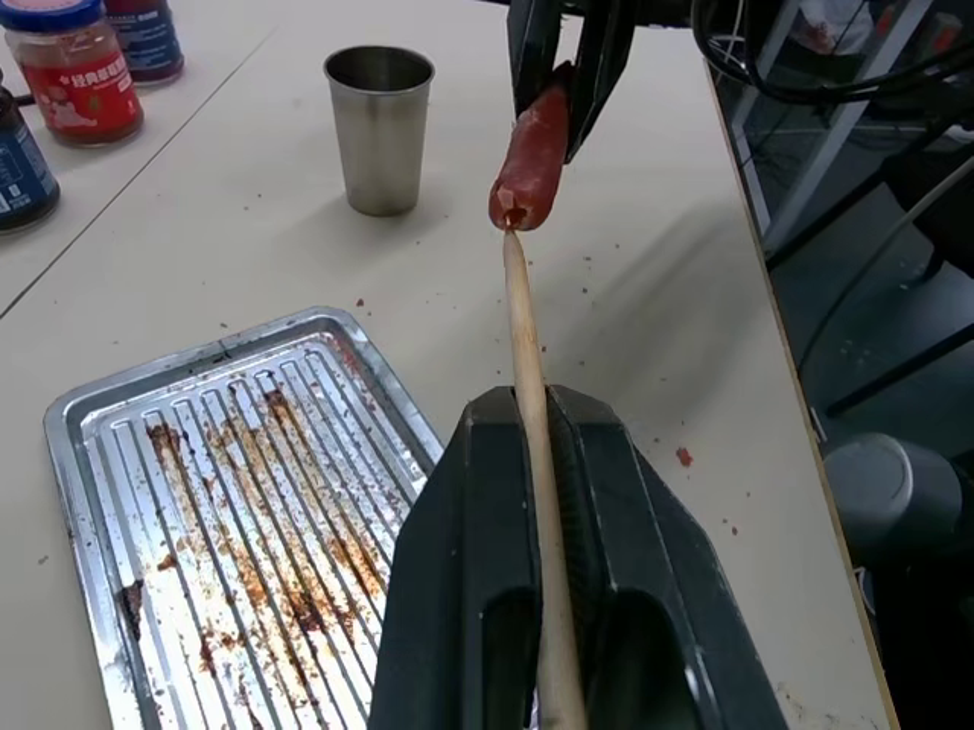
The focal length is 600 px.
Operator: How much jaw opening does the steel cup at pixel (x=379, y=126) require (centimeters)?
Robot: 5.0
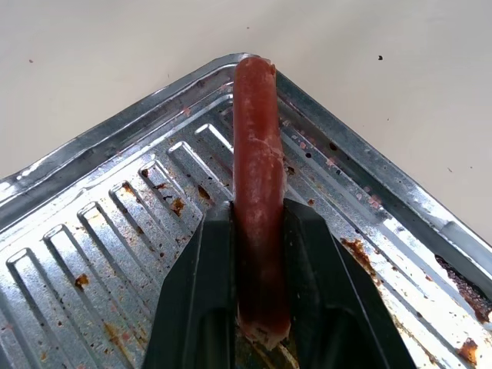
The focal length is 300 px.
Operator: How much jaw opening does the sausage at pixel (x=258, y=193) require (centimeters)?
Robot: 1.4
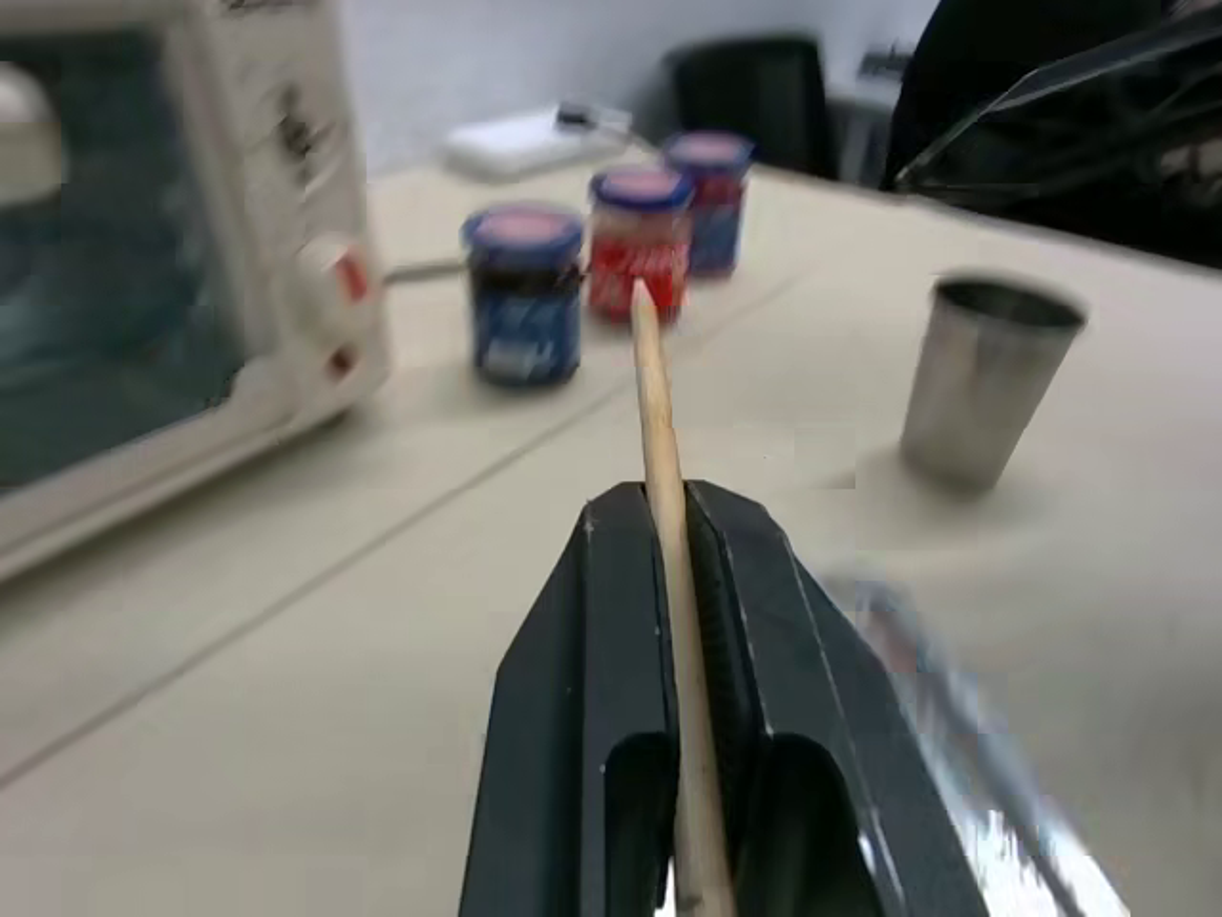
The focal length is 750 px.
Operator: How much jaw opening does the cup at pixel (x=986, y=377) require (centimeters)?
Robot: 5.3
